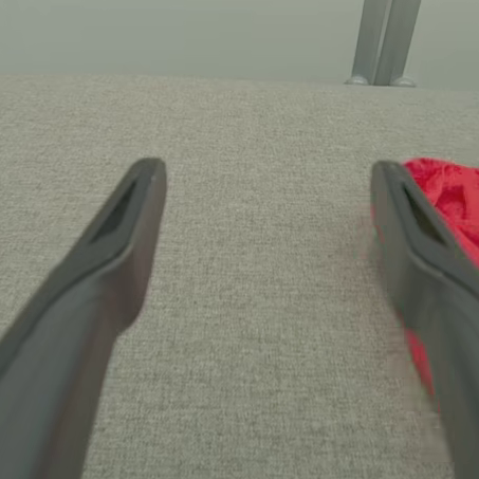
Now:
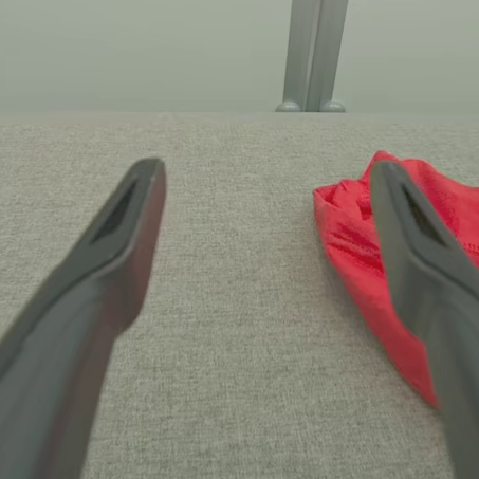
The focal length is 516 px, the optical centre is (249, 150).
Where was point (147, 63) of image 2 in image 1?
[215, 32]
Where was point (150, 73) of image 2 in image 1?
[218, 42]
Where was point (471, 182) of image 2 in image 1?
out of view
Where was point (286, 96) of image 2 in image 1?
[355, 71]
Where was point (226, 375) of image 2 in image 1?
[334, 351]
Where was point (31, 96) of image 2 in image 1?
[99, 61]
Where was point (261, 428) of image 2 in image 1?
[375, 409]
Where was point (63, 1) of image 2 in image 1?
out of view
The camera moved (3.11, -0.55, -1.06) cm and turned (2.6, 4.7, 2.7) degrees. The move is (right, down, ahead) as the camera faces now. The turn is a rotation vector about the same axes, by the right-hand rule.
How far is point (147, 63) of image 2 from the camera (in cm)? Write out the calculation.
Match in image 1: (215, 32)
Lens distortion: small
With the camera's turn undone = (215, 32) rotated by (-2.6, -4.7, -2.7) degrees = (168, 58)
Shift in x = 168 - 147 = 21 px
Pixels from centre = 168 - 249 = -81 px
Depth = (focal length * move right - pixels from centre * move ahead) / shift = (516 * 3.11 - (-81) * (-1.06)) / 21 = (1604.76 - 85.86) / 21 = 1518.9 / 21 = 72.3 cm
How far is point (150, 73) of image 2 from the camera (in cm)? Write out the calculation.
Match in image 1: (218, 42)
Lens distortion: small
With the camera's turn undone = (218, 42) rotated by (-2.6, -4.7, -2.7) degrees = (171, 68)
Shift in x = 171 - 150 = 21 px
Pixels from centre = 171 - 249 = -78 px
Depth = (focal length * move right - pixels from centre * move ahead) / shift = (516 * 3.11 - (-78) * (-1.06)) / 21 = (1604.76 - 82.68) / 21 = 1522.08 / 21 = 72.5 cm
